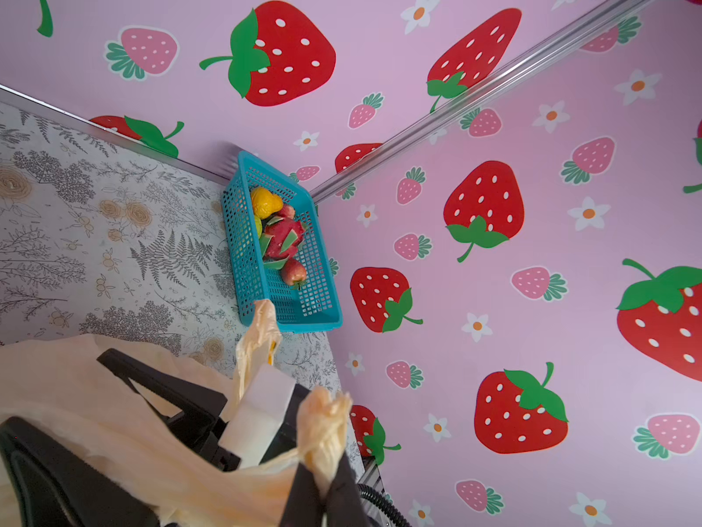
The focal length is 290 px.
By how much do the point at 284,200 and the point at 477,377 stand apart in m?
0.62

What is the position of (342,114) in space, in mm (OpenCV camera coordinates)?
(-24, -306, 666)

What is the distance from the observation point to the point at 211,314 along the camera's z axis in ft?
1.66

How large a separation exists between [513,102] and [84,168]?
851 mm

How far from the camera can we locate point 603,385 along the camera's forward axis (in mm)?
619

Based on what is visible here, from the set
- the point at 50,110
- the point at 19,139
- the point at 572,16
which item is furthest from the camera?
the point at 572,16

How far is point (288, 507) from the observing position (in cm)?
6.4

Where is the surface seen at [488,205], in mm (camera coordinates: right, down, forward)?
(318, -124, 732)

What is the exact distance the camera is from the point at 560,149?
68.0cm

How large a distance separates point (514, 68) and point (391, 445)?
90.3 cm

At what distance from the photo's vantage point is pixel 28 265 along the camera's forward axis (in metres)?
0.30

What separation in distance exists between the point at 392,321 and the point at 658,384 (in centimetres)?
50.9

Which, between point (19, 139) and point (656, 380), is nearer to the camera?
point (19, 139)

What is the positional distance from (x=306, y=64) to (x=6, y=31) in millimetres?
387

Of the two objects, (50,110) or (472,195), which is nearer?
(50,110)

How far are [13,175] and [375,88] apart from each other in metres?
0.60

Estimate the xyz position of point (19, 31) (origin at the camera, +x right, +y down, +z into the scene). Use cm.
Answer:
(-39.2, -25.8, 32.3)

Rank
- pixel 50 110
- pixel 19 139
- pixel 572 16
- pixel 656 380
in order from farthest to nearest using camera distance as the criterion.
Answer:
pixel 572 16 > pixel 656 380 > pixel 50 110 > pixel 19 139

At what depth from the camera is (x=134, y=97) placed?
0.45 meters

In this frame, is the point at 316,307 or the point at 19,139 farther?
the point at 316,307

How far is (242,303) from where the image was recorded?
1.819 ft

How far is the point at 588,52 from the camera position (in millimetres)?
675

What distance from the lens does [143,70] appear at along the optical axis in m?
0.42
